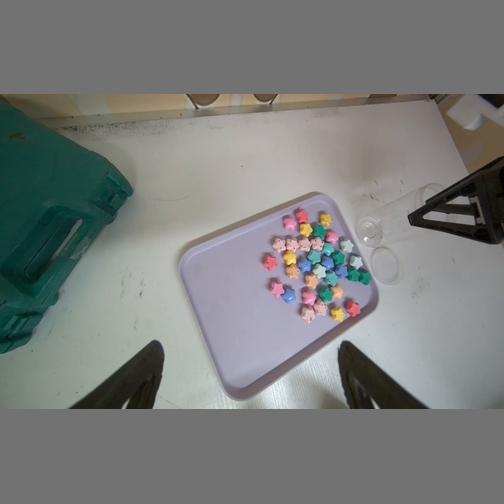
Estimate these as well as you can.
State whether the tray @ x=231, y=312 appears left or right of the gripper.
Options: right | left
left
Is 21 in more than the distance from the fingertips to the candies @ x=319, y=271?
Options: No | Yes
Yes
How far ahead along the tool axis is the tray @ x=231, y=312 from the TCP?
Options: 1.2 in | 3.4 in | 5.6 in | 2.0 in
5.6 in
